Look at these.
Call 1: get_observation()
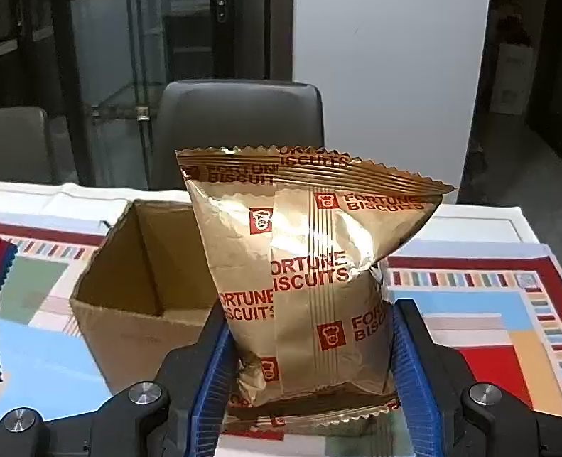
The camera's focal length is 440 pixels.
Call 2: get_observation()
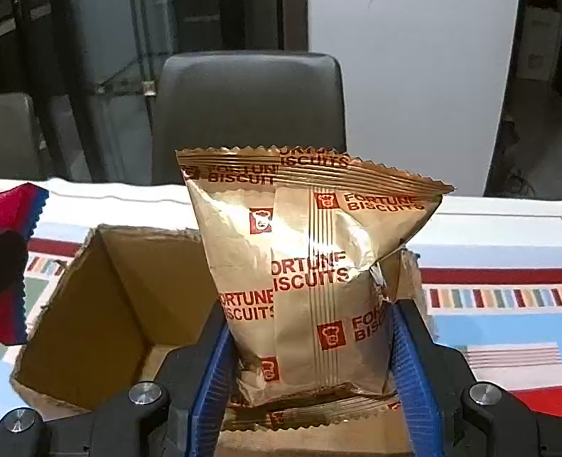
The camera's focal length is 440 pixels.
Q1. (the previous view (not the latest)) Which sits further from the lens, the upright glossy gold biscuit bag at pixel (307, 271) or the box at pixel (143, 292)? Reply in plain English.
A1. Of the pair the box at pixel (143, 292) and the upright glossy gold biscuit bag at pixel (307, 271), the one farther out is the box.

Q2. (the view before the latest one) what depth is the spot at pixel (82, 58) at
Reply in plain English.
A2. The camera is separated from the spot at pixel (82, 58) by 1.486 m.

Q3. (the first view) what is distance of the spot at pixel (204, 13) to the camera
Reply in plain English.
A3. The distance between the lens and the spot at pixel (204, 13) is 1.332 m.

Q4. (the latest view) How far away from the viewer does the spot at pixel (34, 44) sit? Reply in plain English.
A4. From where the picture was taken, the spot at pixel (34, 44) is about 1.436 m away.

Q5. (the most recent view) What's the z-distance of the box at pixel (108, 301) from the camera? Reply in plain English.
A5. The depth at the box at pixel (108, 301) is 0.330 m.

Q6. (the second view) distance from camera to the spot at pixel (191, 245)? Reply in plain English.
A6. The spot at pixel (191, 245) sits 0.305 m from the camera.

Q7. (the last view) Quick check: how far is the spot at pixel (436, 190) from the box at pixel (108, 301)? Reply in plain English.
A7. The box at pixel (108, 301) lies at a distance from the spot at pixel (436, 190) of about 0.295 m.

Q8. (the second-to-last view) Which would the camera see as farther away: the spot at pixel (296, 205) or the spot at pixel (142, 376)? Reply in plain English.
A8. Seen from the camera, of the spot at pixel (296, 205) and the spot at pixel (142, 376) the further one is the spot at pixel (142, 376).

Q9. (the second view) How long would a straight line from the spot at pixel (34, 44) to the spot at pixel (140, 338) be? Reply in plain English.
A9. The 3D distance between the spot at pixel (34, 44) and the spot at pixel (140, 338) comes to 1.585 m.

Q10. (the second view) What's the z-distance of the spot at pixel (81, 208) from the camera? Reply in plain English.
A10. The estimated depth of the spot at pixel (81, 208) from the camera is 0.603 m.

